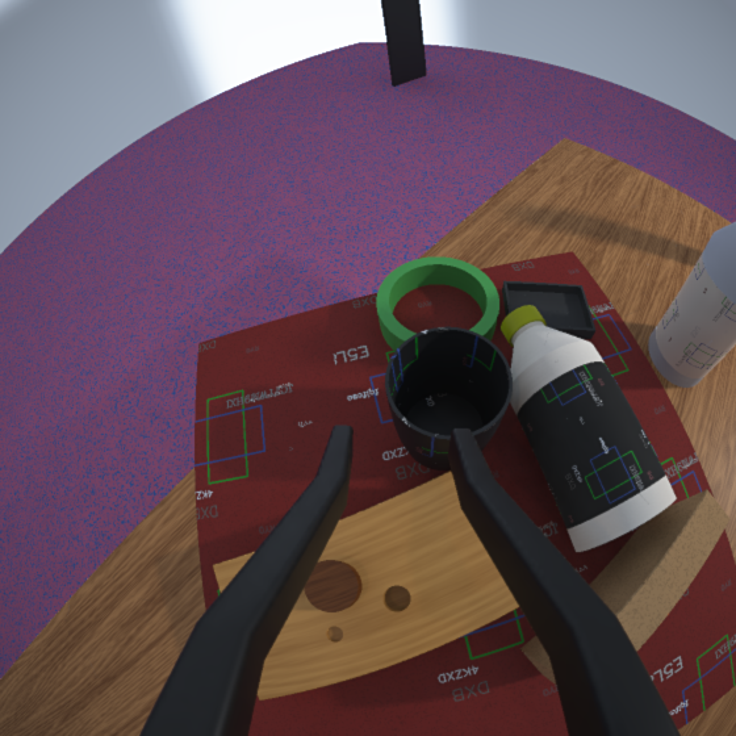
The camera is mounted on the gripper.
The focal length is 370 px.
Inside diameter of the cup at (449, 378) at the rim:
6.3 centimetres
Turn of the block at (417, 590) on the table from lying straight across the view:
22°
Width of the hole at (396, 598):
1.4 centimetres
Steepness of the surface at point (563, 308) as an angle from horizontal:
0°
